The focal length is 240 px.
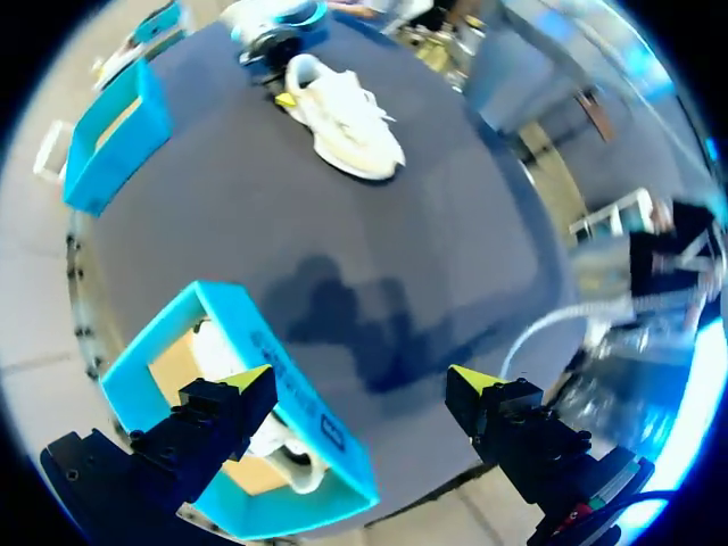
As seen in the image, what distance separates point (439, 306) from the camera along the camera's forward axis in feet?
1.295

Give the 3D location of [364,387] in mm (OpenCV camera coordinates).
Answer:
(4, 180, 370)

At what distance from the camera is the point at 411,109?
414 mm

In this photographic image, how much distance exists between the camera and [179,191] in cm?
34.4

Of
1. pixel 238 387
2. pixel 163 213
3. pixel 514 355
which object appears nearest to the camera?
pixel 238 387

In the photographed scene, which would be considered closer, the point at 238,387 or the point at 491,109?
the point at 238,387

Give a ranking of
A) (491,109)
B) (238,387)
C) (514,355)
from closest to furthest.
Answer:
(238,387) < (514,355) < (491,109)

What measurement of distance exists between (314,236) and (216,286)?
17.3cm

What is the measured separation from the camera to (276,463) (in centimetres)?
25.8

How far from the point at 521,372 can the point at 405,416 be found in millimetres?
278

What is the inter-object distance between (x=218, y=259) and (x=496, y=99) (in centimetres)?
96.0

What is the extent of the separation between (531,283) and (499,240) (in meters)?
0.126

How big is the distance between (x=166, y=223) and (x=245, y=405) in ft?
1.474

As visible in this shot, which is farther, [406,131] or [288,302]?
[406,131]

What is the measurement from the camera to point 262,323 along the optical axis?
0.337 metres

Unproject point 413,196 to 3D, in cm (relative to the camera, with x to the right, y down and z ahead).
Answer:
(9.0, -14.5, 40.0)

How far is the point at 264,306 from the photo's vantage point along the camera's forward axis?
357 millimetres

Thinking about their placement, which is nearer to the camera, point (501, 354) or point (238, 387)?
point (238, 387)

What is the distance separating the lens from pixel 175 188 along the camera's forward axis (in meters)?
0.343

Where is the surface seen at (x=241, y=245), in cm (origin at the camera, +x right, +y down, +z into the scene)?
(-19.8, -5.5, 35.8)

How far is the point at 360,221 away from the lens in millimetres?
385

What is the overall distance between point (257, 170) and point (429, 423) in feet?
1.840

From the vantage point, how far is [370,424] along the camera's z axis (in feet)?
1.205
